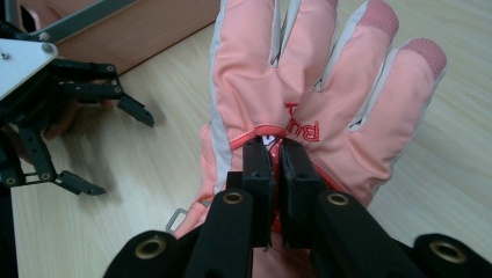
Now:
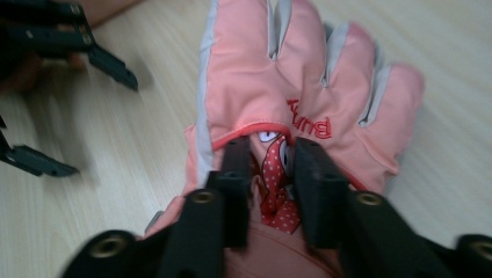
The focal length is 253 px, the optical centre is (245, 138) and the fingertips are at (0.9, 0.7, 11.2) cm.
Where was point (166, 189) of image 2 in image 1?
[180, 202]
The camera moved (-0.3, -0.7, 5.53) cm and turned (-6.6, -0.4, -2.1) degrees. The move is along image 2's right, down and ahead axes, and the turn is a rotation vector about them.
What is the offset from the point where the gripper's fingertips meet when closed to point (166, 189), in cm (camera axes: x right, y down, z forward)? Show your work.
In image 1: (180, 202)
Lens distortion: small
Without the rotation = (180, 202) rotated by (6.6, 0.4, 2.1) degrees = (182, 169)
Parallax in y = 169 - 189 = -20 px
Pixels from centre = 169 - 138 = 31 px
Depth = (focal length × move down - pixels from centre × move ahead) / parallax = (253 × (-0.7) - 31 × 5.53) / (-20) = (-177.1 - 171.43) / (-20) = -348.53 / (-20) = 17.4 cm
Right of the camera = (x - centre x) × depth / focal length = (166 - 245) × 17.4 / 253 = -5.4 cm
Down from the camera = (y - centre y) × depth / focal length = (189 - 138) × 17.4 / 253 = 3.5 cm
Offset = (right, down, depth) - fingertips = (-5.4, 3.5, 17.4) - (0.9, 0.7, 11.2) = (-6.3, 2.8, 6.2) cm
Would closing now pinch that exact spot? no
